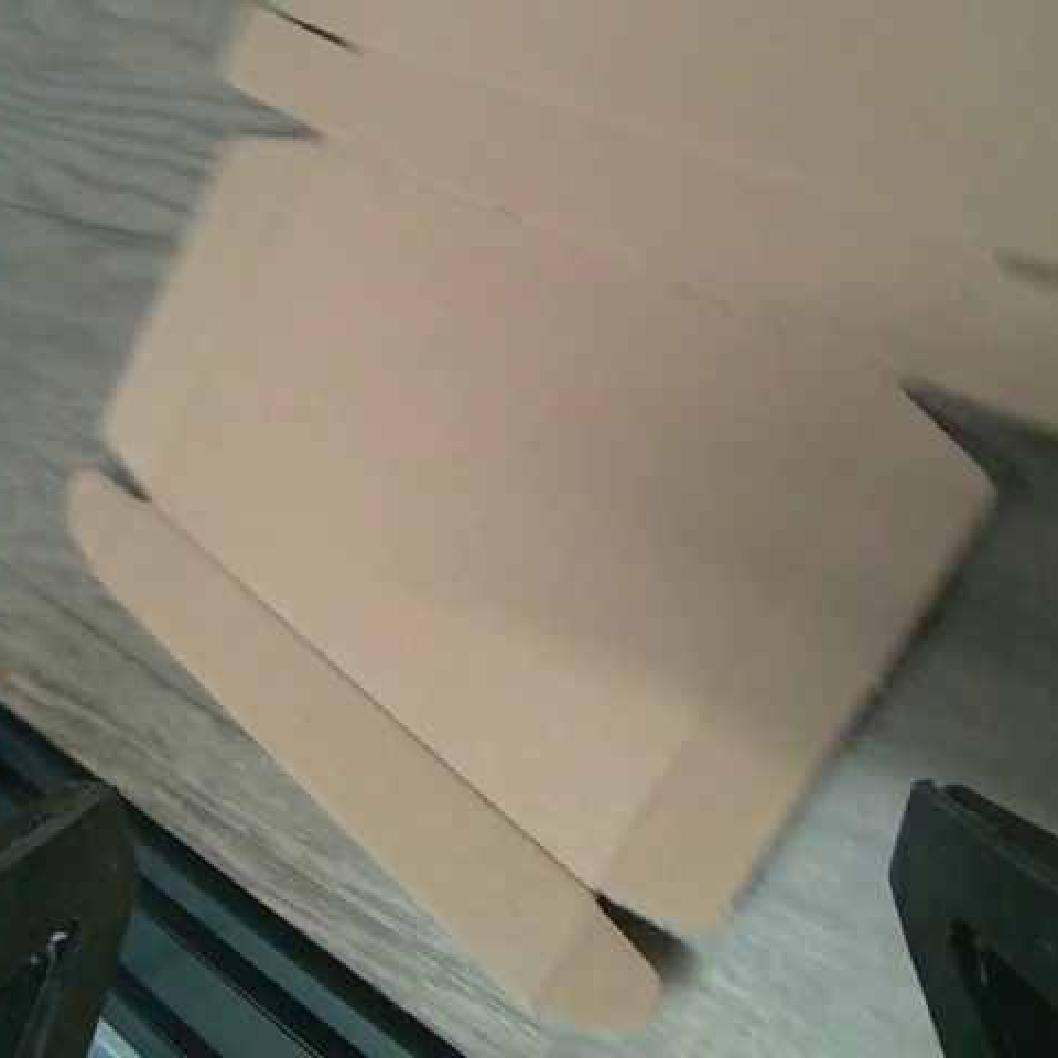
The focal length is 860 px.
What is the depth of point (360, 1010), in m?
0.228
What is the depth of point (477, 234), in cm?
23.6
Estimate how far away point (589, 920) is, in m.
0.199
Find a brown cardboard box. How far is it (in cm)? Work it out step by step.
Pixel: (545, 563)
Edges: (308, 788), (647, 273)
Size in pixels = sqrt((647 - 308)^2 + (788 - 273)^2) = 617 px
True size ≈ 16.7 cm
Distance = focal length * true size / size in pixels = 860 * 16.7 / 617 = 23.3 cm
